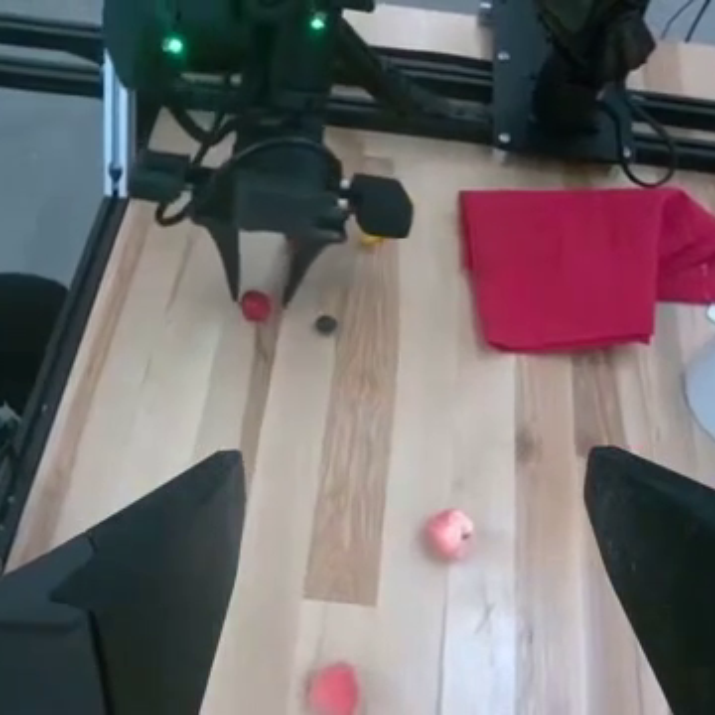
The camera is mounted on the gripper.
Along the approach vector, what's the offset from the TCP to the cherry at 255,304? 36.7 centimeters forward.
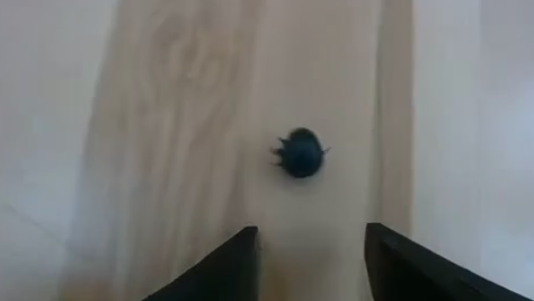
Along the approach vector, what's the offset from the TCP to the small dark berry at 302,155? 1.5 centimeters forward.
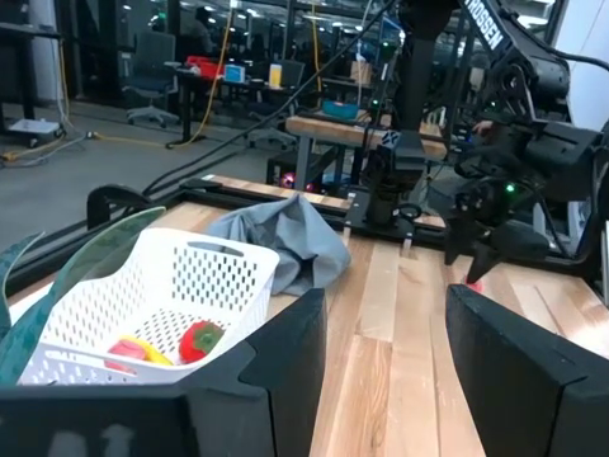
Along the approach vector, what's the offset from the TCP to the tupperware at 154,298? 29.7 centimeters forward.
